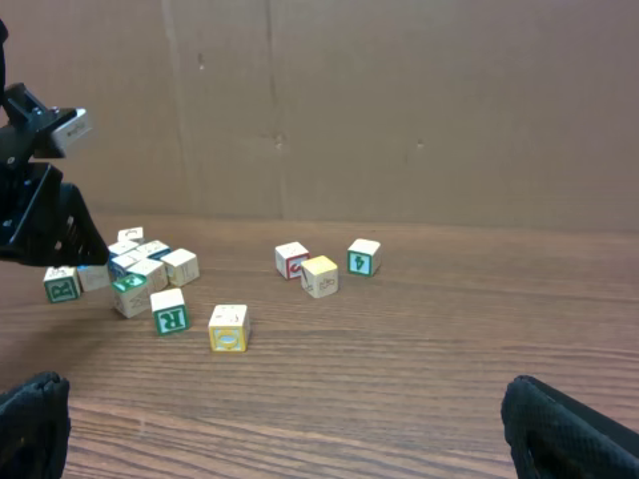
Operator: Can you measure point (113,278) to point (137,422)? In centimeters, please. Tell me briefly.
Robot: roughly 22.1 cm
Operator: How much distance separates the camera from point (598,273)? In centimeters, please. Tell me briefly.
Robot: Estimated at 48.9 cm.
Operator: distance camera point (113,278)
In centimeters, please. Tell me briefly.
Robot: Roughly 48.5 cm.
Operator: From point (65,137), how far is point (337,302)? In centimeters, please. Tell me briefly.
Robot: It's about 28.8 cm.
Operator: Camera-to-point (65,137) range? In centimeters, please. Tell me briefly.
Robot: That's 32.7 cm.
